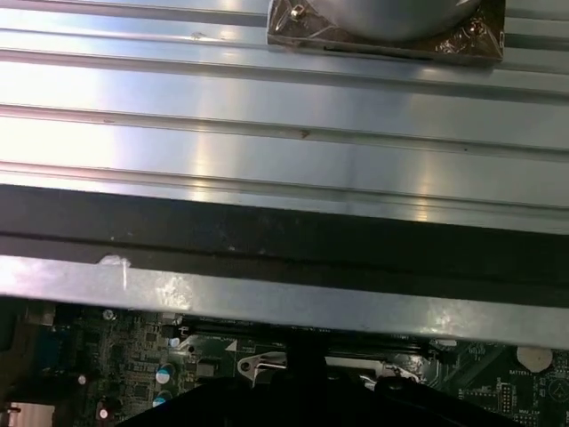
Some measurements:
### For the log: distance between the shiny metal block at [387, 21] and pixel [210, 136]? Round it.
About 14 centimeters apart.

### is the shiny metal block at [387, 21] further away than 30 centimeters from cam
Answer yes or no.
no

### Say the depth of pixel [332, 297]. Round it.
Estimated at 6 centimeters.

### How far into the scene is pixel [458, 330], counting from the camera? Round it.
Roughly 6 centimeters from the viewpoint.

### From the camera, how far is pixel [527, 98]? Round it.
The camera is 24 centimeters from pixel [527, 98].

